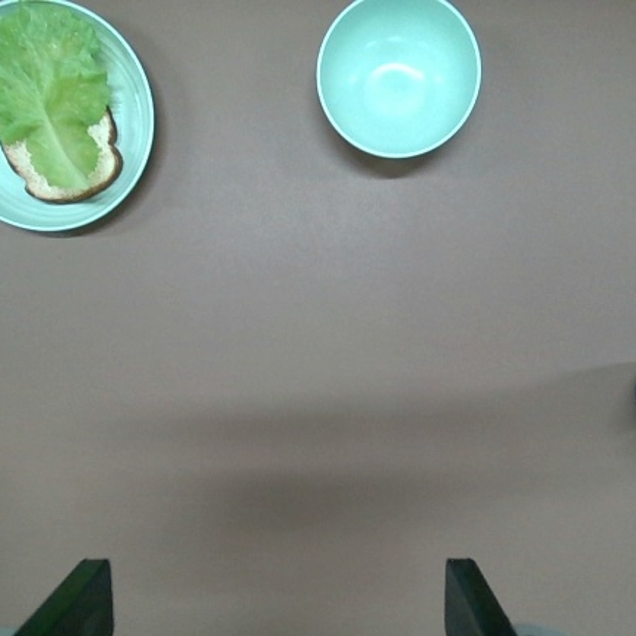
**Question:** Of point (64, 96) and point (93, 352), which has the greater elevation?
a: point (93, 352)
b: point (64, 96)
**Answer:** b

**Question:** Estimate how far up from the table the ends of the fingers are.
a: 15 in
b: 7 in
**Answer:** a

